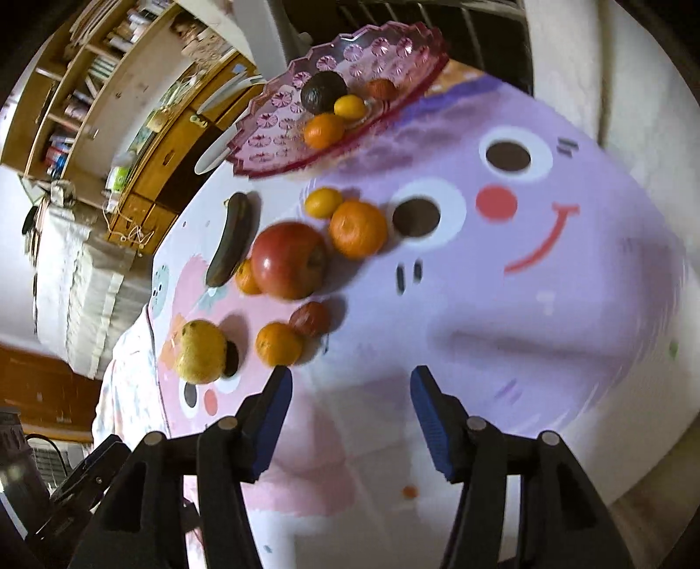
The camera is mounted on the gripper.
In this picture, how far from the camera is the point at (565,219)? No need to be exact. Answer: 0.14 m.
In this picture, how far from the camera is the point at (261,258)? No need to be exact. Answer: 0.19 m.
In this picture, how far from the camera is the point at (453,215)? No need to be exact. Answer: 0.19 m.
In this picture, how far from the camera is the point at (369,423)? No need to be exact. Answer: 0.19 m.
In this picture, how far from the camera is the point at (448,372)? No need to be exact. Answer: 0.17 m.
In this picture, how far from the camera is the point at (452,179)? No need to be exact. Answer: 0.19 m.
